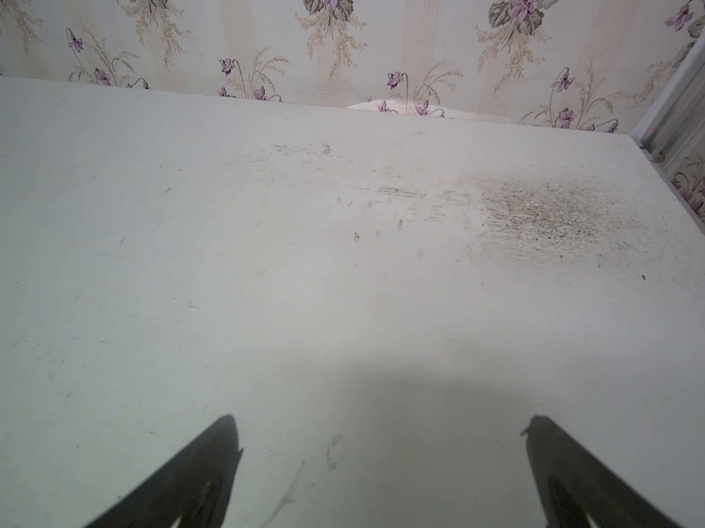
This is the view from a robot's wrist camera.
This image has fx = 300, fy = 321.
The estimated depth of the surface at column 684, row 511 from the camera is 127 mm.
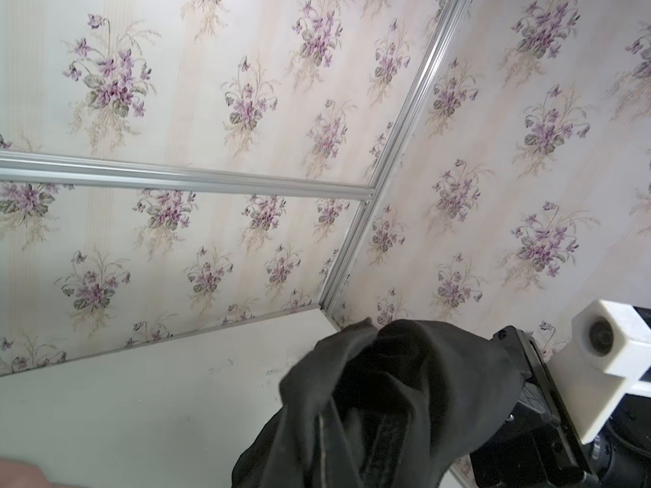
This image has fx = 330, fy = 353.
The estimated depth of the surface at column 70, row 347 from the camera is 641 mm.
